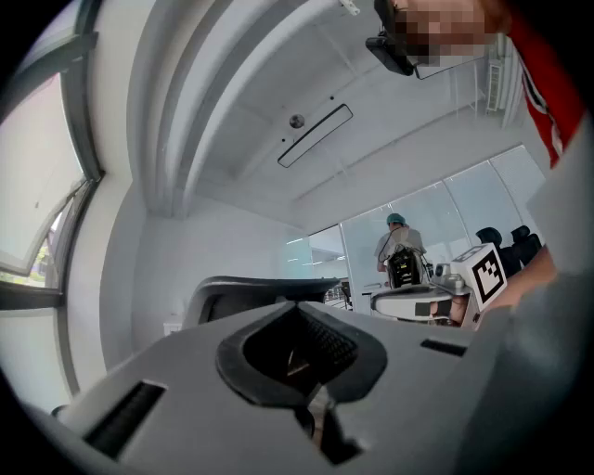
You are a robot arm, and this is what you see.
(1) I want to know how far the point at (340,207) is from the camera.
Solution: 3077 mm
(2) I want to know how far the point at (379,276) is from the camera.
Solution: 2319 mm
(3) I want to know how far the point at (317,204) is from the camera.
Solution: 3502 mm
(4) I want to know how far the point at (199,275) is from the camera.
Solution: 1834 mm
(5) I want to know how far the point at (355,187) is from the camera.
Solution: 2841 mm
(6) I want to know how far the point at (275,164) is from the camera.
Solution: 2825 mm
